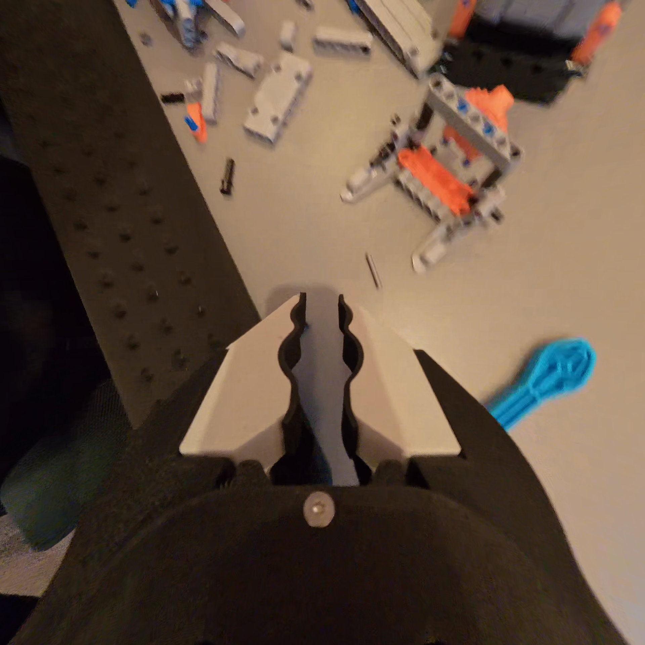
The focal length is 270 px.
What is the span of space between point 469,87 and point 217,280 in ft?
0.648

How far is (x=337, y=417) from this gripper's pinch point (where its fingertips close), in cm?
7.6

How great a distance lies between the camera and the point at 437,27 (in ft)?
0.576

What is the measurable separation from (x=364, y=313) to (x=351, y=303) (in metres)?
0.011

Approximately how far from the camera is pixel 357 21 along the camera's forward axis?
182mm

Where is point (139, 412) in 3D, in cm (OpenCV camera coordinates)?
(-11.0, 5.4, 16.2)

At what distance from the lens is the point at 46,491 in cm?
27.8

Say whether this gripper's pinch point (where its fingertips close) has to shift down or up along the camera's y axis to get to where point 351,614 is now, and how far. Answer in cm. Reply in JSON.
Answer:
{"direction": "down", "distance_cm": 5.6}

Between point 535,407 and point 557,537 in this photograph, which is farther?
point 535,407

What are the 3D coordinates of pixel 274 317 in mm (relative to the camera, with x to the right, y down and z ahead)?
(-20, -2, 111)

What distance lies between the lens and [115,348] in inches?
6.56

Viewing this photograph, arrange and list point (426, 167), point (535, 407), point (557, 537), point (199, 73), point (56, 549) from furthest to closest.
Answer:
point (56, 549) > point (199, 73) > point (426, 167) > point (535, 407) > point (557, 537)

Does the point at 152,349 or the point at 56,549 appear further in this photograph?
the point at 56,549

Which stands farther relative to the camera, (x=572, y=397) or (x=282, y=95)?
(x=282, y=95)

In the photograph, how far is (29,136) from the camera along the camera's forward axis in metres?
0.182

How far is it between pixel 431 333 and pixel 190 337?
0.146 m

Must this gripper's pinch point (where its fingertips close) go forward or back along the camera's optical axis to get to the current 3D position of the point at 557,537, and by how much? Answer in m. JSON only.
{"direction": "back", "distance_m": 0.103}

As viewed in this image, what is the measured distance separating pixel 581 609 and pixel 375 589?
32 millimetres

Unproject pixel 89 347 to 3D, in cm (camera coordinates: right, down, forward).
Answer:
(-20.3, 2.2, 23.7)

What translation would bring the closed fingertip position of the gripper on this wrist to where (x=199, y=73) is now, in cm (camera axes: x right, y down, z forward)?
(-8.9, -16.3, 4.1)

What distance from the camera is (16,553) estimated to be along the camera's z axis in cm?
90.5

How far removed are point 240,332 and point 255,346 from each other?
0.235 ft

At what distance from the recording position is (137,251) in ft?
0.552

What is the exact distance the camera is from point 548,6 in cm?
12.6

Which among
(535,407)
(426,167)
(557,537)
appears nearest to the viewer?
(557,537)

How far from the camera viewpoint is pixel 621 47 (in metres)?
0.162
